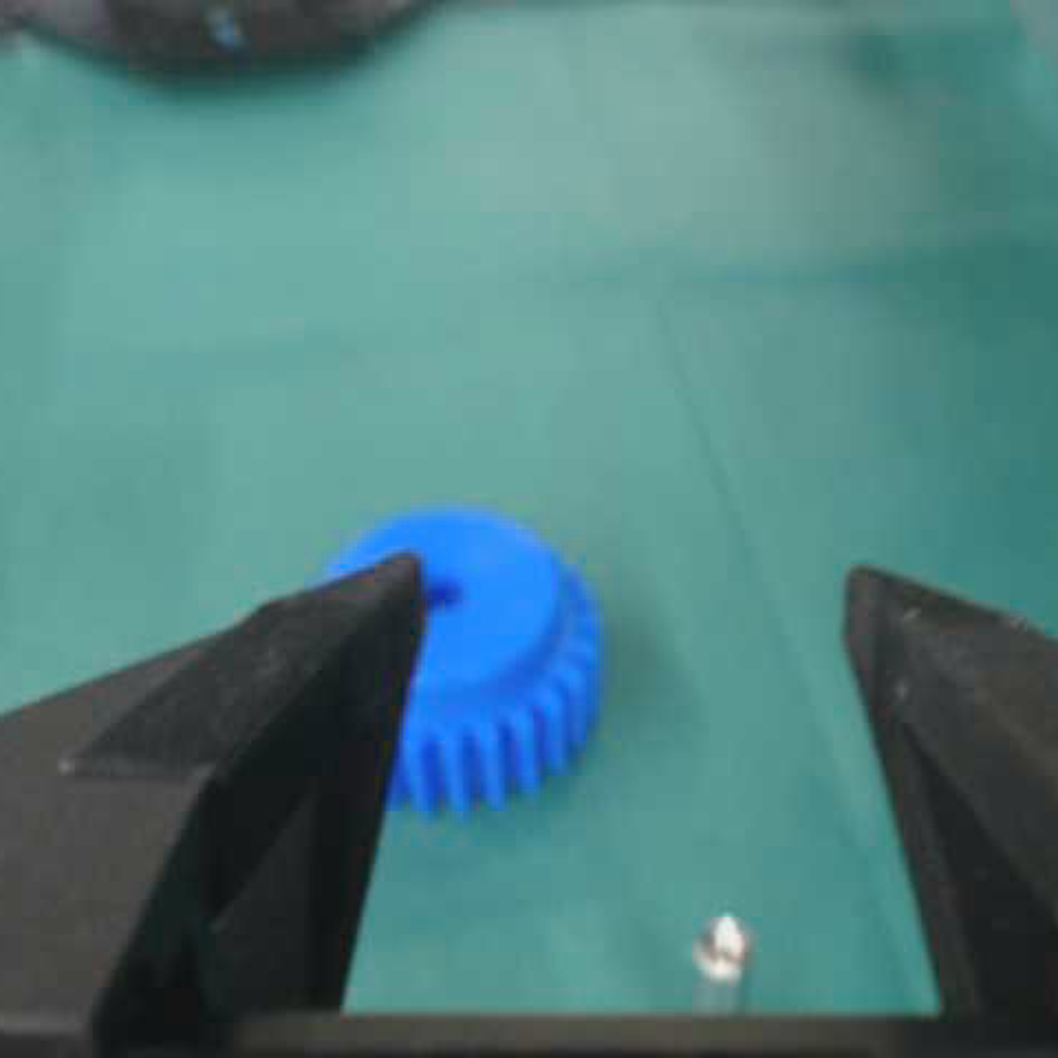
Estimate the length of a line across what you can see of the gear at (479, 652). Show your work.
Physical span: about 7.8 cm
Edge pixels: (441, 510), (518, 793)
Span in pixels = sqrt((518 - 441)^2 + (793 - 510)^2) = 293 px
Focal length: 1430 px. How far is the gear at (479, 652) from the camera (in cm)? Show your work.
Distance from the camera = focal length * physical span / span in pixels = 1430 * 7.8 / 293 = 38.1 cm
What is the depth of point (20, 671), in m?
0.397
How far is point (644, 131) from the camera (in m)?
0.606
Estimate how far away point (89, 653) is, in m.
0.402
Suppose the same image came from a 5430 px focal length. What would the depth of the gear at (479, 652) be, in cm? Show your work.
Distance from the camera = focal length * physical span / span in pixels = 5430 * 7.8 / 293 = 144.6 cm
